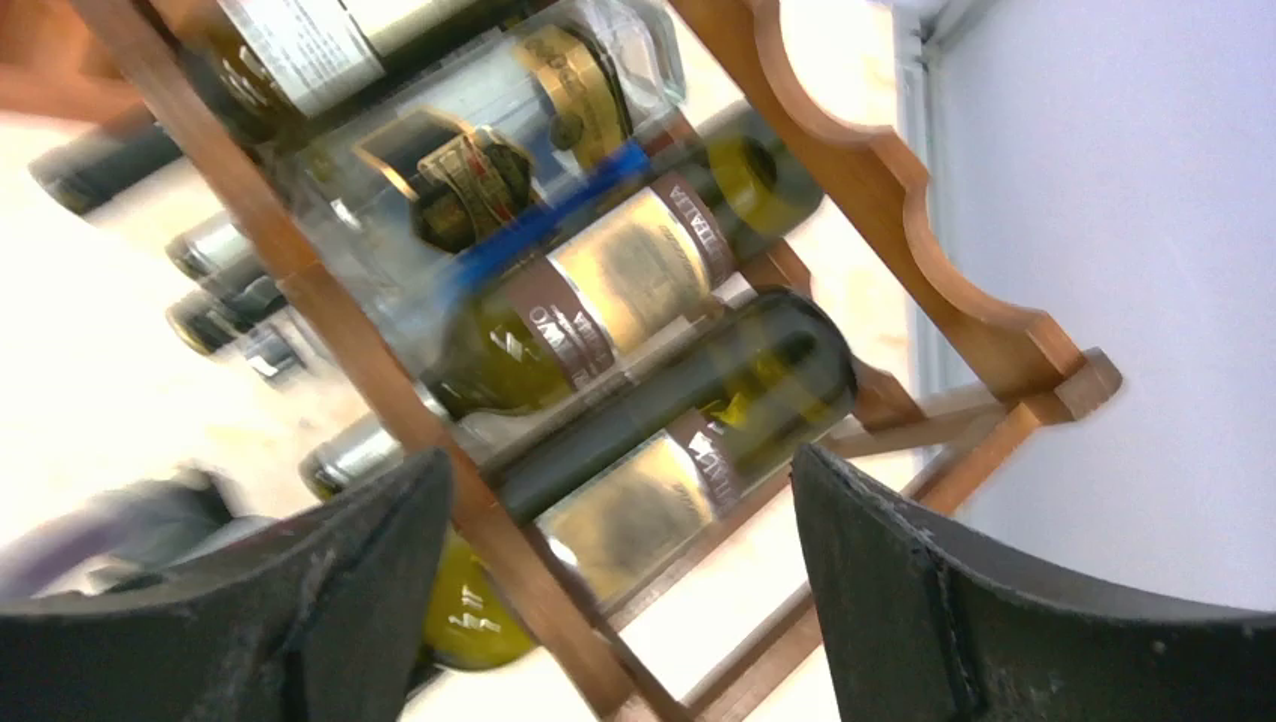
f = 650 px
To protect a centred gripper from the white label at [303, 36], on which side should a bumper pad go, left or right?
left
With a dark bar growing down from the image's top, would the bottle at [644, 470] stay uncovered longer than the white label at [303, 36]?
yes
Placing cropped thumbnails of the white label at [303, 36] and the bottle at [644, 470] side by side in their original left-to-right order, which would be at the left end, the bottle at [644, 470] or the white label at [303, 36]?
the white label
